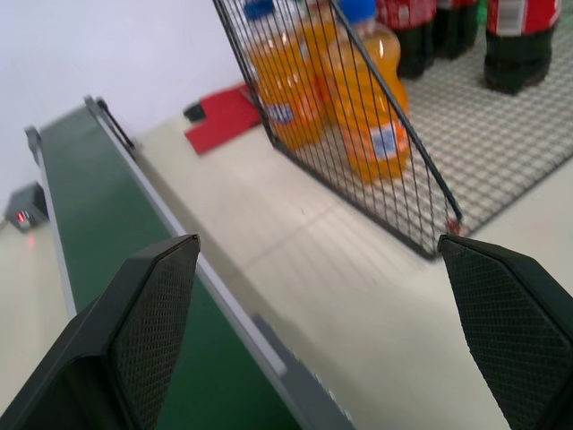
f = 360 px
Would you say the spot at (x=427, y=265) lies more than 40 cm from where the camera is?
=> No.
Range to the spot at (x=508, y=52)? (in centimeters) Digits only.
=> 34.4
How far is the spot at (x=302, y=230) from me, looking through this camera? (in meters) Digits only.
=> 0.325
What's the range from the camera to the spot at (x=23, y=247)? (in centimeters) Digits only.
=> 45.7
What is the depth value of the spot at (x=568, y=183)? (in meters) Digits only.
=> 0.271
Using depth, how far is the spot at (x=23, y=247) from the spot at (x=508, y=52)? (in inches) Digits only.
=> 24.0
